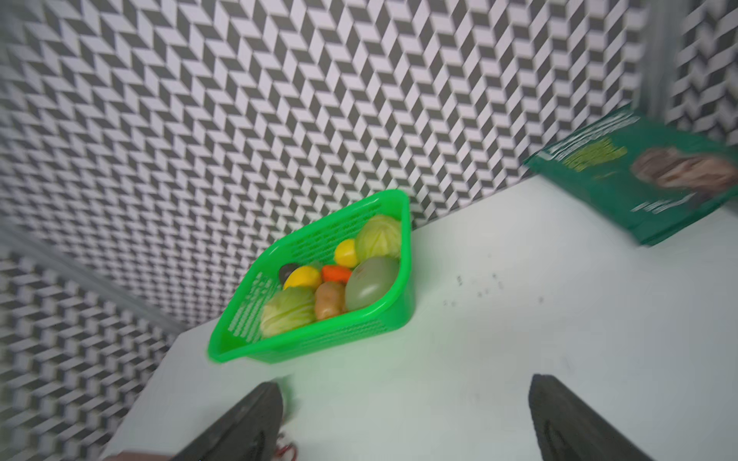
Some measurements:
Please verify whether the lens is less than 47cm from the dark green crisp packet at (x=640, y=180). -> yes
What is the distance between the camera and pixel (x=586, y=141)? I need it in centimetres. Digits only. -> 40.9
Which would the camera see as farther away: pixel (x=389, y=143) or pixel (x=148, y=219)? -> pixel (x=148, y=219)
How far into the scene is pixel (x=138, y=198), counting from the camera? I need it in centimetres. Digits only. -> 51.1
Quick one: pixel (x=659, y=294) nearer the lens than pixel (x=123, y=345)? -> yes
